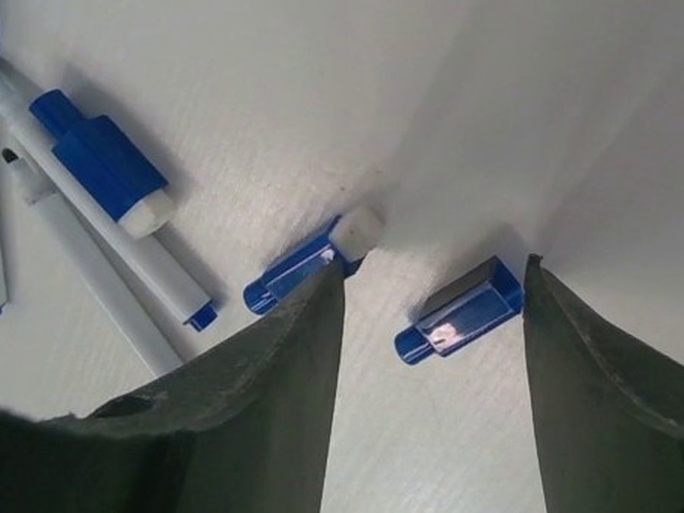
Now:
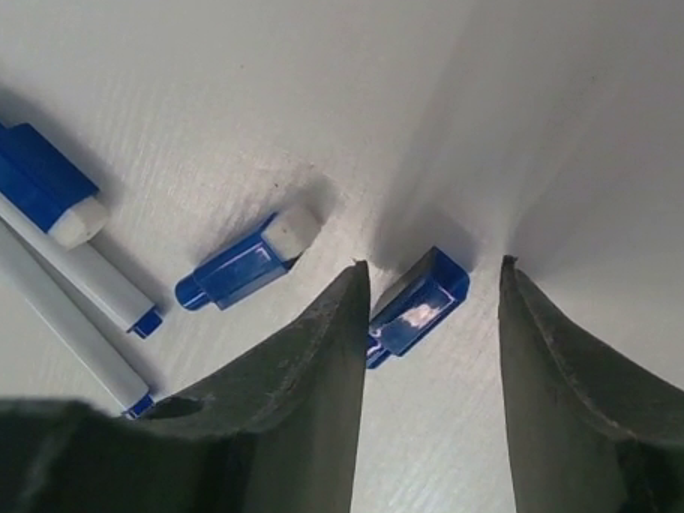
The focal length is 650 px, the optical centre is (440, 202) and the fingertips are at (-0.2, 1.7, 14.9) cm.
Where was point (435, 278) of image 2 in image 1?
[495, 286]
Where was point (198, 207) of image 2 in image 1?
[264, 206]
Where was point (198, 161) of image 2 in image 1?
[268, 161]
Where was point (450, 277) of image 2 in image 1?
[507, 286]
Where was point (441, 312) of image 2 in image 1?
[495, 321]
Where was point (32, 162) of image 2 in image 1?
[108, 153]
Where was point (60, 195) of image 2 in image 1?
[133, 186]
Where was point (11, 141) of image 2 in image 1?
[90, 132]
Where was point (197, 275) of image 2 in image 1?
[267, 274]
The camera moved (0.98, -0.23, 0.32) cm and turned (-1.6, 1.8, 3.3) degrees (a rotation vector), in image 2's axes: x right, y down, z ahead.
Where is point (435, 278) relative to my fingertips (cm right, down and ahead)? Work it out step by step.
Match in image 1: (495, 286)
Lens distortion: small
With the camera's turn undone = (495, 286) rotated by (1.6, -1.8, -3.3) degrees = (479, 265)
Shift in x = 479 - 435 = 44 px
Pixels from centre = 479 - 440 = 39 px
Depth = (focal length * move right - pixels from centre * move ahead) / shift = (650 * 0.98 - 39 * 0.32) / 44 = (637 - 12.48) / 44 = 624.52 / 44 = 14.2 cm
Right of the camera = (x - centre x) * depth / focal length = (435 - 440) * 14.2 / 650 = -0.1 cm
Down from the camera = (y - centre y) * depth / focal length = (278 - 202) * 14.2 / 650 = 1.7 cm
From the fingertips = (right, down, depth) - fingertips = (-0.1, 1.7, 14.2) - (-0.2, 1.7, 14.9) = (0.1, 0.0, -0.7) cm
Would the fingertips close on that exact spot? yes
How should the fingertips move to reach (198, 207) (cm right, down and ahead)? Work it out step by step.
Match in image 1: (264, 206)
Lens distortion: small
With the camera's turn undone = (264, 206) rotated by (1.6, -1.8, -3.3) degrees = (242, 199)
Shift in x = 242 - 198 = 44 px
Pixels from centre = 242 - 440 = -198 px
Depth = (focal length * move right - pixels from centre * move ahead) / shift = (650 * 0.98 - (-198) * 0.32) / 44 = (637 - (-63.36)) / 44 = 700.36 / 44 = 15.9 cm
Right of the camera = (x - centre x) * depth / focal length = (198 - 440) * 15.9 / 650 = -5.9 cm
Down from the camera = (y - centre y) * depth / focal length = (207 - 202) * 15.9 / 650 = 0.1 cm
From the fingertips = (right, down, depth) - fingertips = (-5.9, 0.1, 15.9) - (-0.2, 1.7, 14.9) = (-5.7, -1.6, 1.0) cm
Would the fingertips close on that exact spot? no
